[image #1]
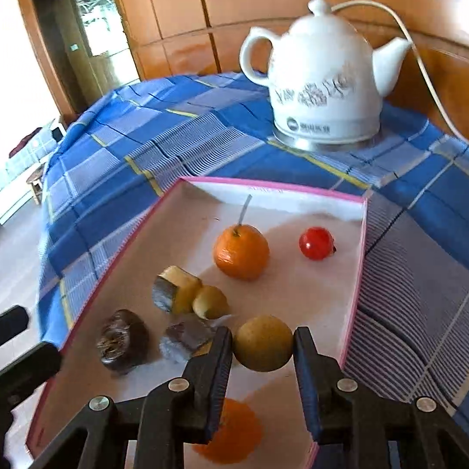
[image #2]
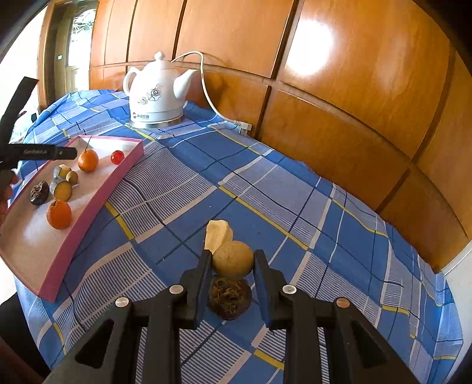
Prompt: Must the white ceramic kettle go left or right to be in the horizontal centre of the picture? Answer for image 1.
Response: left

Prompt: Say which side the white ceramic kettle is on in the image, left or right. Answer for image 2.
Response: left

